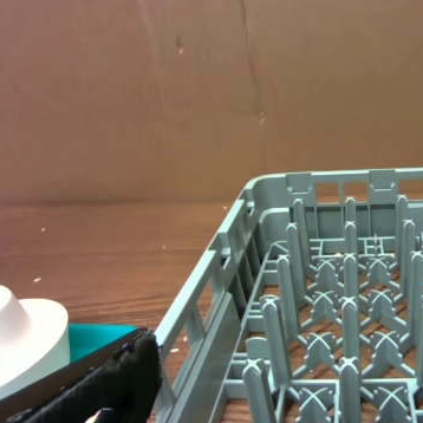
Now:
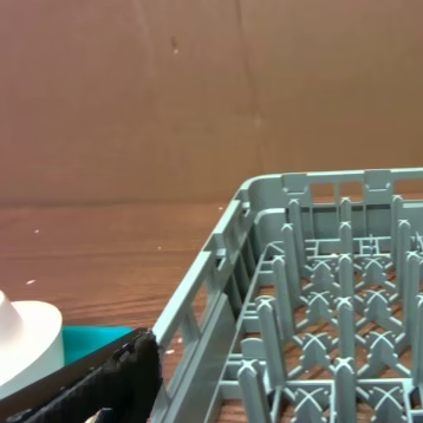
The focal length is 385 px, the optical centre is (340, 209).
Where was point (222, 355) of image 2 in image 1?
[227, 354]
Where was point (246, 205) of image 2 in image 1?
[250, 204]
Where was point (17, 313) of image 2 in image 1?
[24, 311]
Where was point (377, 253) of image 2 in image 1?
[381, 253]
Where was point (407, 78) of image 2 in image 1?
[411, 78]
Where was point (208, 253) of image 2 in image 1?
[213, 252]
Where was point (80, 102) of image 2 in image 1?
[86, 101]
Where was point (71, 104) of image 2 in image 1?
[77, 103]
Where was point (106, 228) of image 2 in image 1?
[112, 227]
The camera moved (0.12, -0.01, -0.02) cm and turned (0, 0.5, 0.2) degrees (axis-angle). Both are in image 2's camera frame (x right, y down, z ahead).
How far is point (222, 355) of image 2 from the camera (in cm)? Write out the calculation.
Match in image 1: (227, 354)
Lens distortion: small
Corrected for the turn = (227, 354) rotated by (0, -0.5, -0.2) degrees = (224, 355)
Parallax in x = 224 - 222 = 2 px, too small to triangulate
Depth by eye ~ 30.3 cm
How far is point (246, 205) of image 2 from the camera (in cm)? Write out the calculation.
Match in image 1: (250, 204)
Lens distortion: small
Corrected for the turn = (250, 204) rotated by (0, -0.5, -0.2) degrees = (246, 204)
Parallax in y = 204 - 205 = -1 px, too small to triangulate
Depth by eye ~ 41.1 cm
